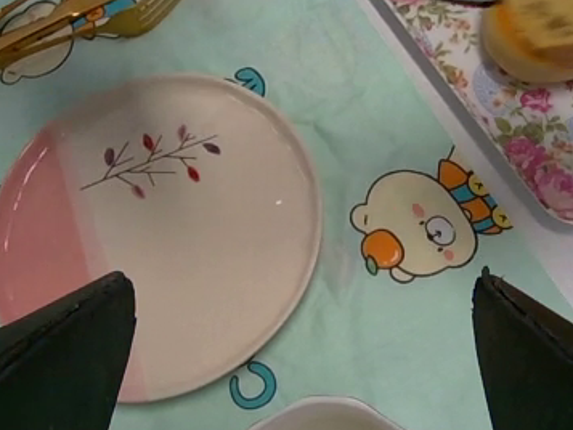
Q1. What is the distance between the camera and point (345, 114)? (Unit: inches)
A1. 16.0 inches

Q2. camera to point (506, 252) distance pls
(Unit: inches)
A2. 14.0 inches

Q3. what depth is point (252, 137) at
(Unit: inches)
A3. 15.9 inches

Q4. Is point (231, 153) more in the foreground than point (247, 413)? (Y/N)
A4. N

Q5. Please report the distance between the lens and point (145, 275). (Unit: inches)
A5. 15.0 inches

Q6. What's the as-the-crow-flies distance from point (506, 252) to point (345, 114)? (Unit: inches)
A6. 5.2 inches

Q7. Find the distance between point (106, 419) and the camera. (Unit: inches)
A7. 5.2 inches

